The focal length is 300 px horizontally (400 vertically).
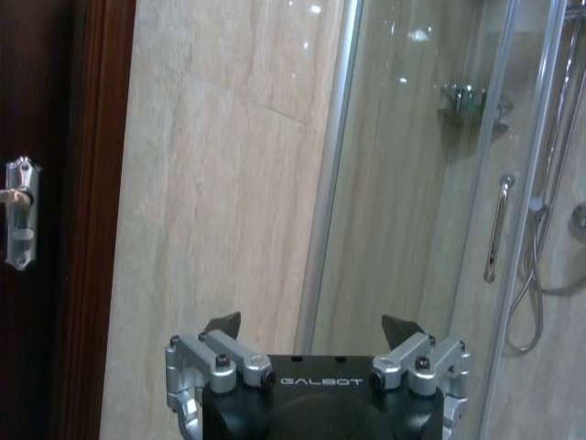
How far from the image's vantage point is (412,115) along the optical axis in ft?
2.19

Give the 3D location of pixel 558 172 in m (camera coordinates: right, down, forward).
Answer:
(0.963, -0.139, 1.101)

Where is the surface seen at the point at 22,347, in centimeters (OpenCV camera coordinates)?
(-45.9, 15.6, 48.9)

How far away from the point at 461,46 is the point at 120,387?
82.5 cm

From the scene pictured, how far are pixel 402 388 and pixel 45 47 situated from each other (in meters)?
0.61

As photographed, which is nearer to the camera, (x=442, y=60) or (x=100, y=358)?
(x=100, y=358)

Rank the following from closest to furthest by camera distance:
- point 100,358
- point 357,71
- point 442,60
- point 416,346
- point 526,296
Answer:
1. point 416,346
2. point 100,358
3. point 442,60
4. point 357,71
5. point 526,296

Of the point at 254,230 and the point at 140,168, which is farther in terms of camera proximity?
the point at 254,230

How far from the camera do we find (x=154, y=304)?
1.825 ft

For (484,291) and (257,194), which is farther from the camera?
(257,194)

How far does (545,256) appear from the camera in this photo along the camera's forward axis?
110.9cm

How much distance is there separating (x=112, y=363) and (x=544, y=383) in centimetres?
136.7

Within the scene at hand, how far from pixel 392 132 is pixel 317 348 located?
1.465 ft

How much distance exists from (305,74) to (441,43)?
0.30m

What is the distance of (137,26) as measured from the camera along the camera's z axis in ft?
1.58

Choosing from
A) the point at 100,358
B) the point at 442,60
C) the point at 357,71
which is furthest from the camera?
the point at 357,71

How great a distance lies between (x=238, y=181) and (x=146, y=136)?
0.631ft

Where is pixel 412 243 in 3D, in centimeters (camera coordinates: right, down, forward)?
(24.6, 3.3, 64.3)

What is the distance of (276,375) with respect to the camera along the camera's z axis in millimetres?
126

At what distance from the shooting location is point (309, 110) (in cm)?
74.7

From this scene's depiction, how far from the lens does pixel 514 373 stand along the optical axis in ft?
3.73

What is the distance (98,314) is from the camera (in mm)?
484

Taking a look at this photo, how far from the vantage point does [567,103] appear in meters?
1.10
